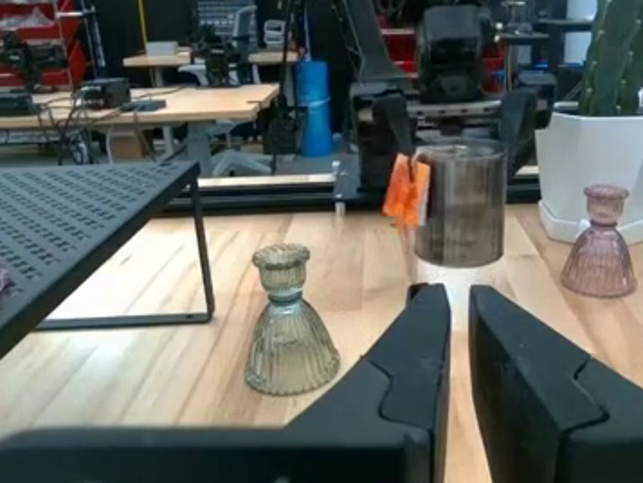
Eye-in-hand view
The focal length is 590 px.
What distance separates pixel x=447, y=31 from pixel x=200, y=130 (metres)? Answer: Approx. 2.044 metres.
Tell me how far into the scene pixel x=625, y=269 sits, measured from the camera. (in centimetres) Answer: Approx. 49.9 centimetres.
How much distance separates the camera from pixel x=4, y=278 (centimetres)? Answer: Approx. 28.0 centimetres.
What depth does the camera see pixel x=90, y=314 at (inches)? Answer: Approx. 22.0 inches.
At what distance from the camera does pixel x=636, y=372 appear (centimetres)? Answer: Approx. 39.0 centimetres.
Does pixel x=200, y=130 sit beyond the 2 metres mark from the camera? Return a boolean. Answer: True
